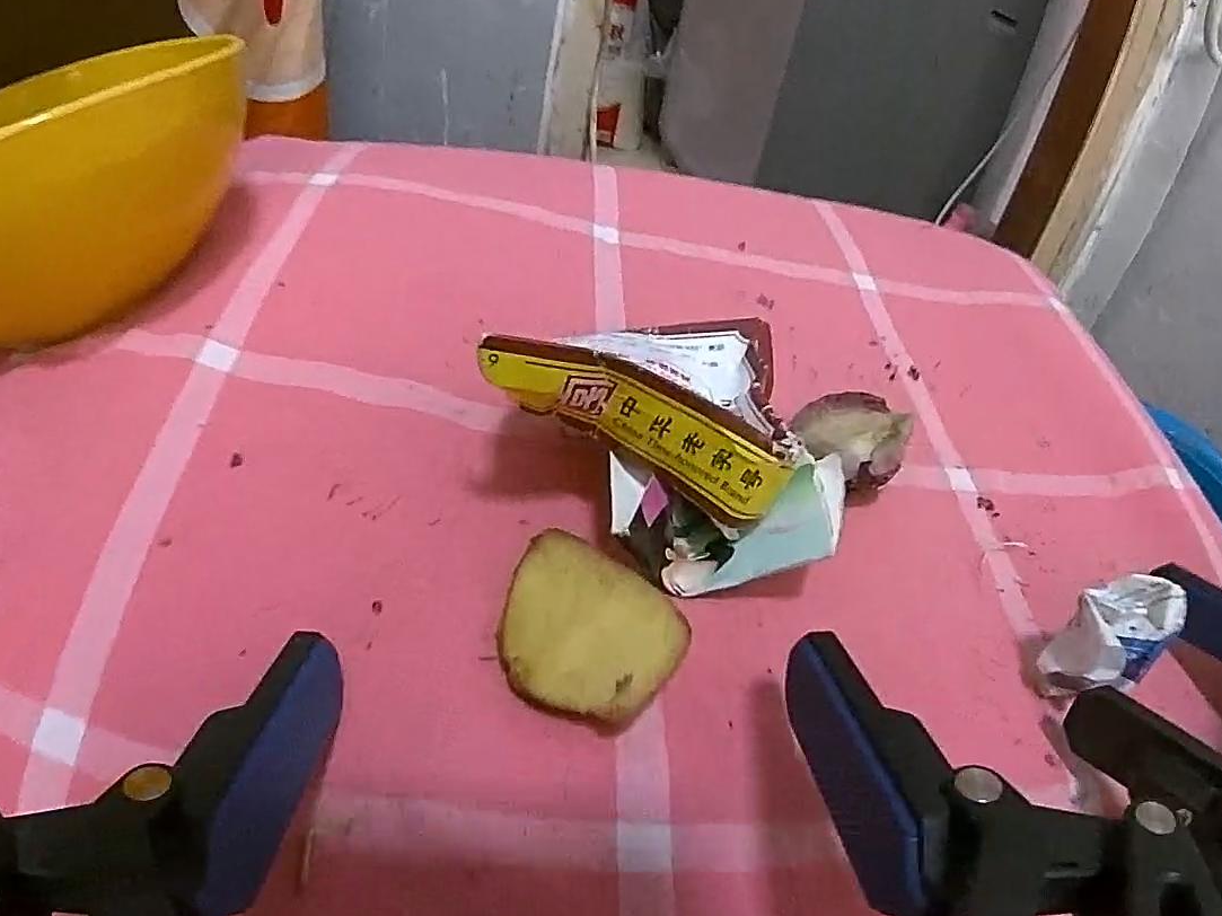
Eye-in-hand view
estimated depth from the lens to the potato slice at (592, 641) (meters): 0.12
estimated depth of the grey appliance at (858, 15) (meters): 0.82
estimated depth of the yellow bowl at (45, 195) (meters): 0.12
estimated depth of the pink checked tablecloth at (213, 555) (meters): 0.13
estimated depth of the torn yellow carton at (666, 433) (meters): 0.13
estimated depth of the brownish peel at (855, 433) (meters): 0.16
